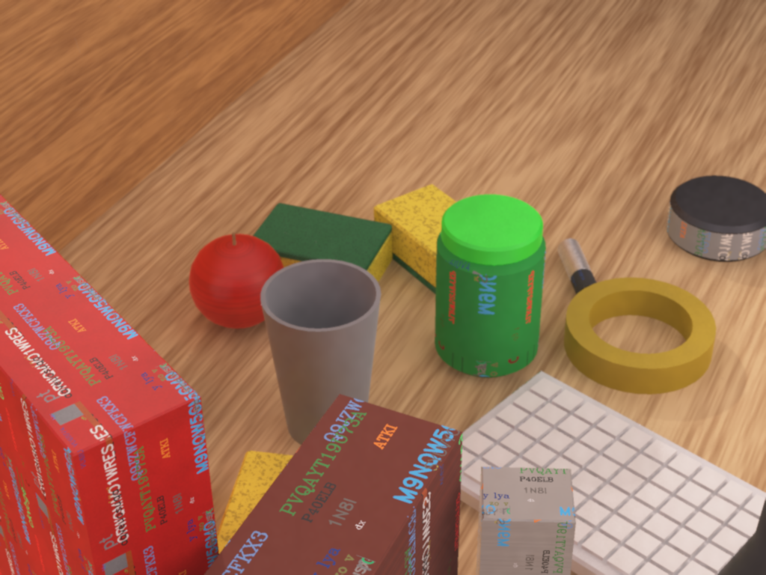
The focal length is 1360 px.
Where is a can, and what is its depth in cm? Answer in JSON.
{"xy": [718, 218], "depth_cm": 109.7}
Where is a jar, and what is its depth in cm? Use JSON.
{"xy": [489, 285], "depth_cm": 93.7}
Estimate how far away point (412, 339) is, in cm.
103.1
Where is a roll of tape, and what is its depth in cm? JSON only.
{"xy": [637, 365], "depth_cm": 96.6}
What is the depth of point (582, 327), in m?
1.00
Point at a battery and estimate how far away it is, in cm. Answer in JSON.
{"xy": [575, 264], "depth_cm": 107.7}
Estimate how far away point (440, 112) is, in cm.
131.0
